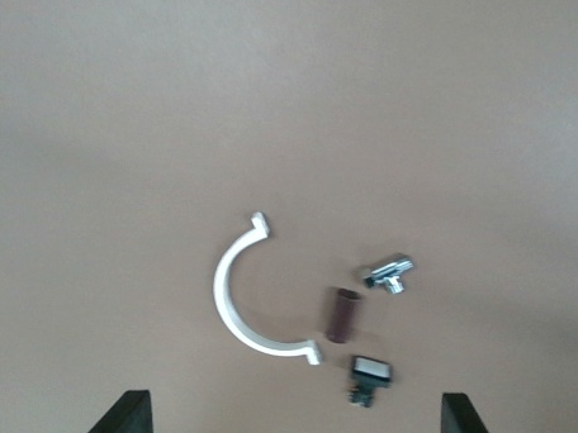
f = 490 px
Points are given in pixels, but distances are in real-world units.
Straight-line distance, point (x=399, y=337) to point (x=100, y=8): 52.3 centimetres.
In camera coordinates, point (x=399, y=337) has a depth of 60.2 centimetres.
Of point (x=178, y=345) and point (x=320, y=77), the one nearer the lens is point (x=320, y=77).
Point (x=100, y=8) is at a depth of 57.8 centimetres.
